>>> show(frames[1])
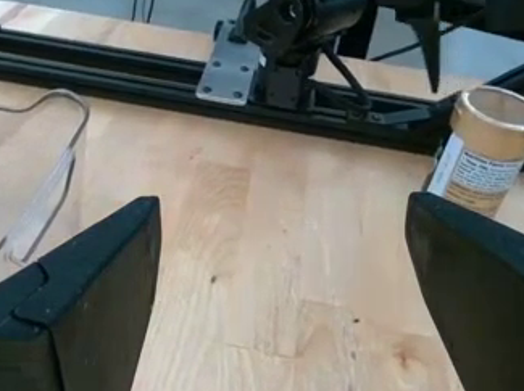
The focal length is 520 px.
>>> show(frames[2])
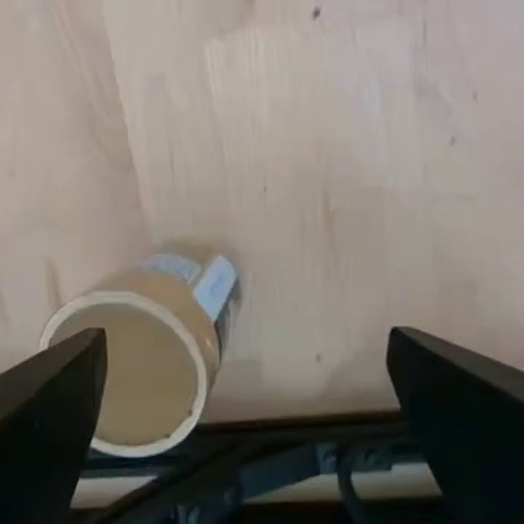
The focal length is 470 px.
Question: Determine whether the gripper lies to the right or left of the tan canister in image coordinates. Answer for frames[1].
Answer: left

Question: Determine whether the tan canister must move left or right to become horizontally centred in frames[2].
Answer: right

